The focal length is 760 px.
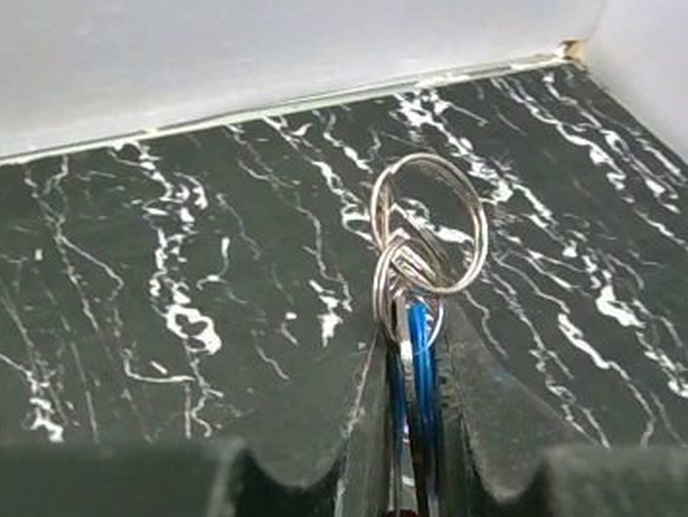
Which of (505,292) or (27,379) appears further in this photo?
(505,292)

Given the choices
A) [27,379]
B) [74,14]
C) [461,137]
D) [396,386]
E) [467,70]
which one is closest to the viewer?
[396,386]

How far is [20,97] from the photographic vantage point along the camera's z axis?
0.550m

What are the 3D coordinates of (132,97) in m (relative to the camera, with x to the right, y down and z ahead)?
(-0.162, -0.125, 0.596)

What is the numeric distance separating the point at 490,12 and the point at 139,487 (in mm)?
782

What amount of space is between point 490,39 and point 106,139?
16.27 inches

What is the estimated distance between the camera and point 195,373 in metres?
0.464

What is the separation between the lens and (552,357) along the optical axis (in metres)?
0.530

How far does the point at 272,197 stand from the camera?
0.581m

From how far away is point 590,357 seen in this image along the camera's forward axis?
1.762 feet

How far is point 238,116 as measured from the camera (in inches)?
25.13

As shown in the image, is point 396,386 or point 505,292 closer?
point 396,386

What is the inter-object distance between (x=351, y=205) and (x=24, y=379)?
0.859 feet

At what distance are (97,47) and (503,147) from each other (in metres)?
0.358

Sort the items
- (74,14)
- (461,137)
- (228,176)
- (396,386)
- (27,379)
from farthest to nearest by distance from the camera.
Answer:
(461,137) > (228,176) > (74,14) > (27,379) > (396,386)

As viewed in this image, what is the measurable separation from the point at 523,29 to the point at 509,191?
25.0 centimetres

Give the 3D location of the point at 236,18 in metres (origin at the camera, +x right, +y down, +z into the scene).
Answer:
(-0.085, -0.190, 0.600)

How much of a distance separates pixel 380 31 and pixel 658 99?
348 millimetres

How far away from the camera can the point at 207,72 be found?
0.618 meters

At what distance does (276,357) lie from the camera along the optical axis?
0.483 meters

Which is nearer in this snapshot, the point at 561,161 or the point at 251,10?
the point at 251,10

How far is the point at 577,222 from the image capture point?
2.101ft

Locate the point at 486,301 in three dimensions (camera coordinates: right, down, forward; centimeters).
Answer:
(10.5, 3.2, 55.1)
